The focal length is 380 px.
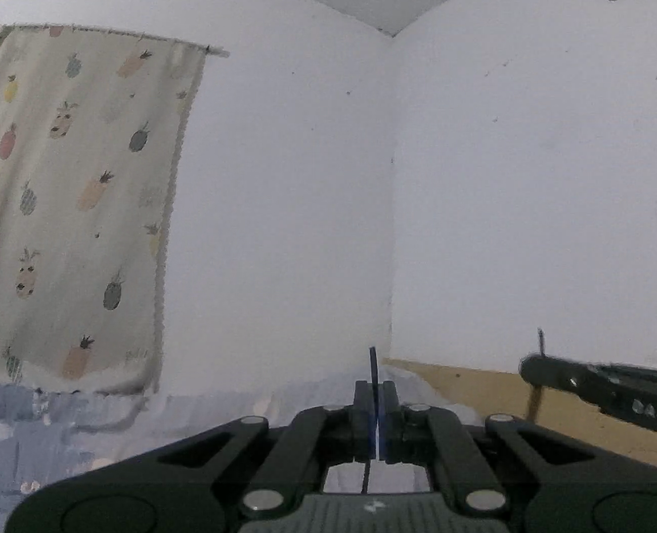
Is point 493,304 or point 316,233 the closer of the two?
point 493,304

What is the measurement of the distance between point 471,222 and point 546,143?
0.46m

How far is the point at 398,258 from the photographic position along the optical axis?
1.84 meters

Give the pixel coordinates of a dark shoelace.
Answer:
(372,367)

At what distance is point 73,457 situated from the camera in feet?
2.34

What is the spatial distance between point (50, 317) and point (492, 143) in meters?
1.83

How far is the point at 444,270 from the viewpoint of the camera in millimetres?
1574

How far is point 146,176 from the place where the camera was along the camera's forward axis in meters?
1.31

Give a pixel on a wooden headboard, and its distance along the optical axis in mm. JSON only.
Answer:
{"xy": [494, 394], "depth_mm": 1181}

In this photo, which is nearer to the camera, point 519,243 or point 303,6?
point 519,243

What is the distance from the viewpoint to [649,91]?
0.82m

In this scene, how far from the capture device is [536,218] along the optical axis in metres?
1.22

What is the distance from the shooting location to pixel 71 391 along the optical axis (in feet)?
3.39

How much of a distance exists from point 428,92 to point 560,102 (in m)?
0.79

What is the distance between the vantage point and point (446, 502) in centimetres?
5.6

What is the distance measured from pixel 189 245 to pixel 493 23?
66.94 inches

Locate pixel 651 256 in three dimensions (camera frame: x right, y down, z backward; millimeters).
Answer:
(963, -56, -834)

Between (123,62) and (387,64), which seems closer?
(123,62)

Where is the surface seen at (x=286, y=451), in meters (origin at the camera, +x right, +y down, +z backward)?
(-0.010, 0.041, -0.078)

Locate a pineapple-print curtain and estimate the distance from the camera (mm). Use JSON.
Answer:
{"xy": [64, 208], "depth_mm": 1128}
